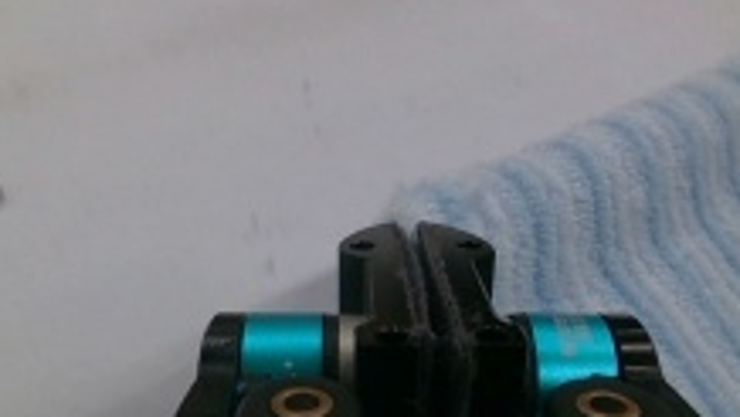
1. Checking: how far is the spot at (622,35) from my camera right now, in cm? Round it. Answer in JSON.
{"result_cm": 26}
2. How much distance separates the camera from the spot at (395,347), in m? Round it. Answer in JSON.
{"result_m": 0.08}
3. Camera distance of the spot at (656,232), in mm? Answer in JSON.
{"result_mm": 185}
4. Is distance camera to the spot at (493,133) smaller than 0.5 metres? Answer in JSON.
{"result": true}
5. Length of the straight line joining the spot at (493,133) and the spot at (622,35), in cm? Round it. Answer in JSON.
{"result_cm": 9}
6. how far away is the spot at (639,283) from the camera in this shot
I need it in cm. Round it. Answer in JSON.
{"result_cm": 18}
